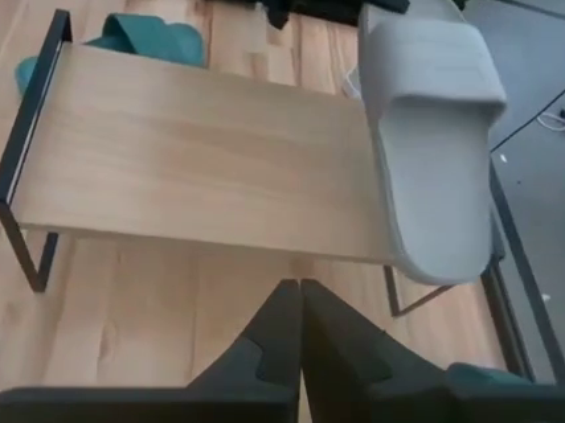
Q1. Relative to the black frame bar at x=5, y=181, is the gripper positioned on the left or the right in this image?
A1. right

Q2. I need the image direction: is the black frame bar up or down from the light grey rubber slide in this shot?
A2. down

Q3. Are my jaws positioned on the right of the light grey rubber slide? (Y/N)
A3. N.

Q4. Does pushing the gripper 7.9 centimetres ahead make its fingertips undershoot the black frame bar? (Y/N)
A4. Y.

